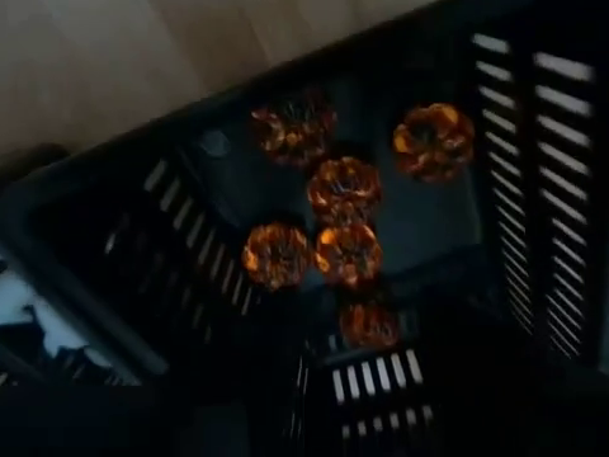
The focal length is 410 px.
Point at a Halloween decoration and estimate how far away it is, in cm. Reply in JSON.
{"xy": [434, 133], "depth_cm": 12.1}
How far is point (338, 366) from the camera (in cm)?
18.0
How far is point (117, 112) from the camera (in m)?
0.117
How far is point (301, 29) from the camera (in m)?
0.108
